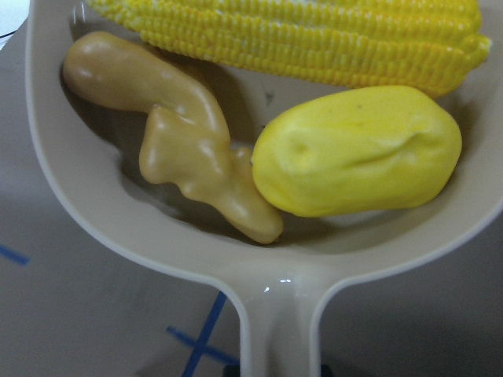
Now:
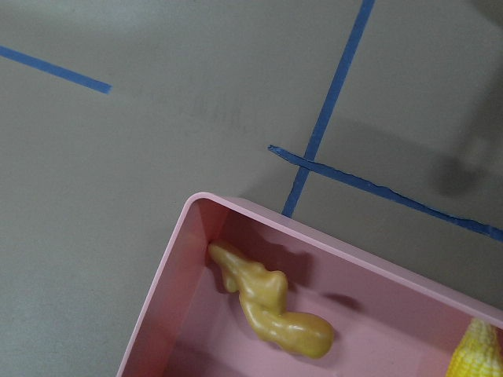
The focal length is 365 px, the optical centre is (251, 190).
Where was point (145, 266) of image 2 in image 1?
out of view
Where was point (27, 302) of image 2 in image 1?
out of view
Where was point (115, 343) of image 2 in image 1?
out of view
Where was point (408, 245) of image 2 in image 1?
out of view
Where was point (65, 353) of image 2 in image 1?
out of view
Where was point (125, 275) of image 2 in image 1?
out of view
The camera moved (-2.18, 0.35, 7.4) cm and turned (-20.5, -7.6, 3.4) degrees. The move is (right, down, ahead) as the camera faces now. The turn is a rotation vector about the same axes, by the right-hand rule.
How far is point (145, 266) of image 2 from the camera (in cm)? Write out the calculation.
In image 1: out of view, so can't triangulate
Depth by eye ~ 35.7 cm
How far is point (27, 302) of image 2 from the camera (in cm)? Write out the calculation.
In image 1: out of view, so can't triangulate
Depth by eye ~ 38.1 cm
